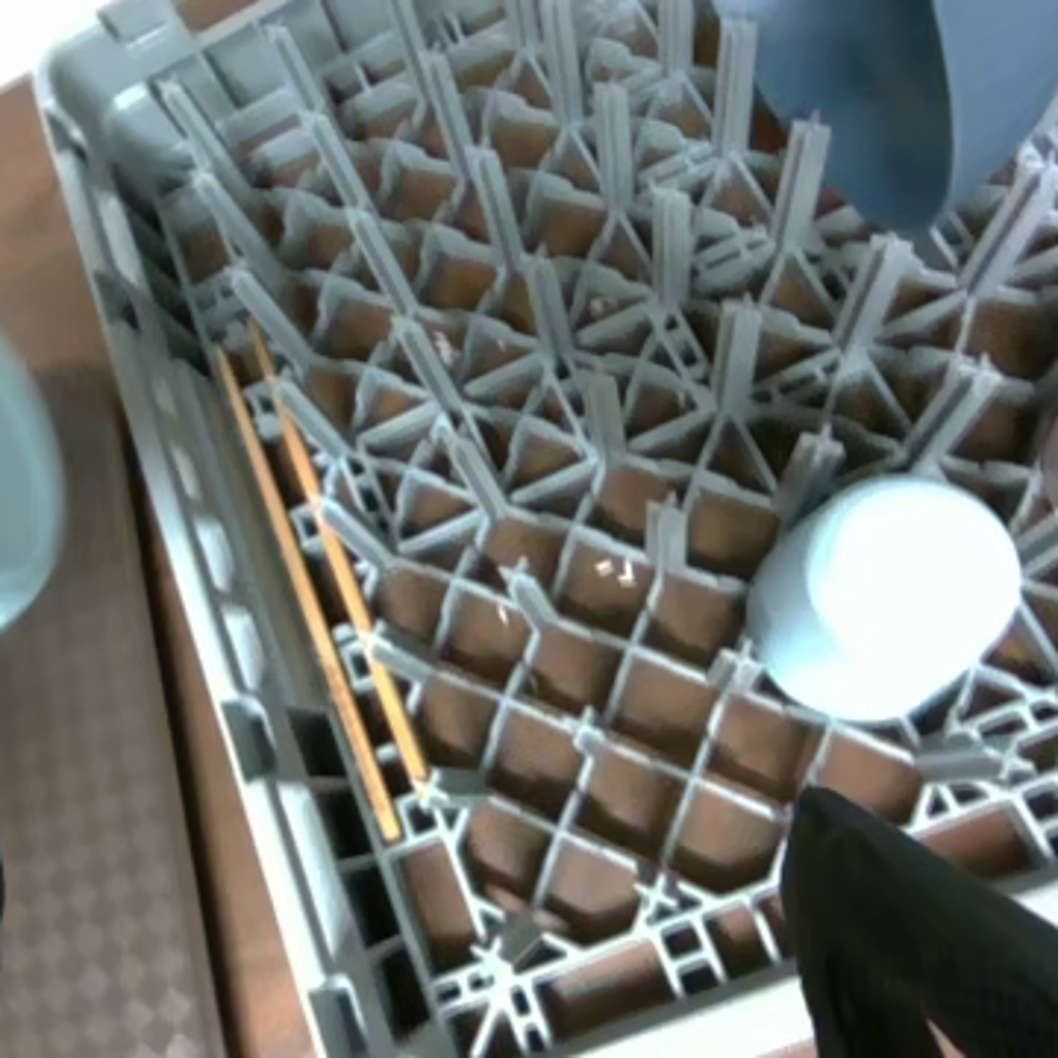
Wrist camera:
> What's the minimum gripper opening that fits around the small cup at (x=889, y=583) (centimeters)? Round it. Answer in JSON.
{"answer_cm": 6}
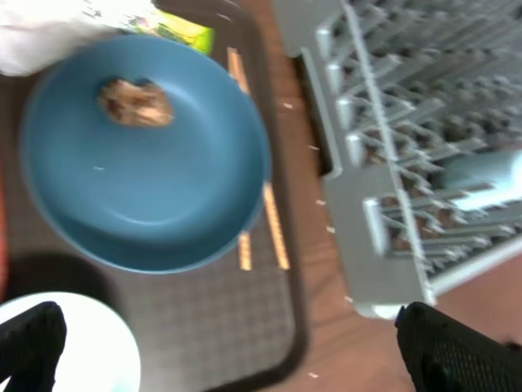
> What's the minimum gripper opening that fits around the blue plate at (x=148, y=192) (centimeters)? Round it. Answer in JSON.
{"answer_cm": 20}
